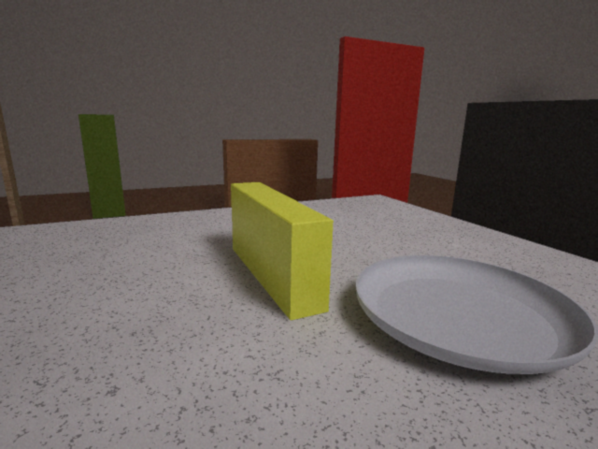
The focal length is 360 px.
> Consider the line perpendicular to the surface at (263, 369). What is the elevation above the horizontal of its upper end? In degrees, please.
90
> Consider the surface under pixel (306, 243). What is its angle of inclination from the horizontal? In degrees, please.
90
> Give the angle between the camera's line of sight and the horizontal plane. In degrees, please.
17
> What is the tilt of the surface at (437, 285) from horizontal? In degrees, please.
0
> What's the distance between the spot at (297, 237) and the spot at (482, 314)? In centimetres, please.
13.8
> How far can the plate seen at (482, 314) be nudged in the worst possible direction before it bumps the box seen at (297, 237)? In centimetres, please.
1.8
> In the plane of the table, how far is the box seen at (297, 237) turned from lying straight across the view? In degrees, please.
65
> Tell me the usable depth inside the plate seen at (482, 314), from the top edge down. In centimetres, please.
1.5
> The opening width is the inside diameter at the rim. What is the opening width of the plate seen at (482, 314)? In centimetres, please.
13.9
